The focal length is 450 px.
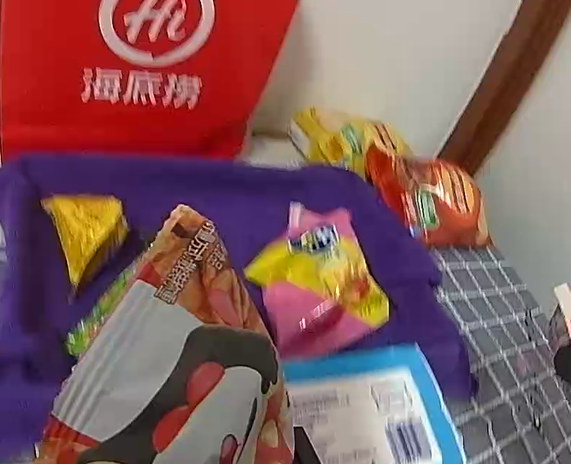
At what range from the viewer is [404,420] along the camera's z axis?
236 mm

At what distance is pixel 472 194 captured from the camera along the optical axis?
53.4 centimetres

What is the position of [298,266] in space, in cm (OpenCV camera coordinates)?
(0.9, 2.4, 31.6)

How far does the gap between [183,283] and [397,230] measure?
368 mm

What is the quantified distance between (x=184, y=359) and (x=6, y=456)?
0.620 feet

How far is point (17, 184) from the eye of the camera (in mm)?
281

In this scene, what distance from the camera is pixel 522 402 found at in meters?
0.38

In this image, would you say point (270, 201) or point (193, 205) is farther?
point (270, 201)

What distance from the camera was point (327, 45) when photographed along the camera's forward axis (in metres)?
0.53

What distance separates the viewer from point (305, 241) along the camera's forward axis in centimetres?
32.0

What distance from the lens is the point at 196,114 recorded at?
37.7cm

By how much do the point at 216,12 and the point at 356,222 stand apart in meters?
0.23

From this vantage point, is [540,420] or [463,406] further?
[540,420]

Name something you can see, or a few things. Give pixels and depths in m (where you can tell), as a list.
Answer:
- light blue flat carton [373,422]: 0.227 m
- cartoon mouse [166,459]: 0.062 m
- yellow wrapper [86,238]: 0.257 m
- pink-and-yellow packet [313,282]: 0.308 m
- fuzzy purple fabric tray [196,194]

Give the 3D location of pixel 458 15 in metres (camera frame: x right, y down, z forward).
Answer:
(0.264, -0.323, 0.576)

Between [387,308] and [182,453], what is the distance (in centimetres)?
29.8

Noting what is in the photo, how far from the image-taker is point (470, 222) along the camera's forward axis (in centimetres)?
52.2

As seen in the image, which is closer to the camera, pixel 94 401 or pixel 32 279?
pixel 94 401
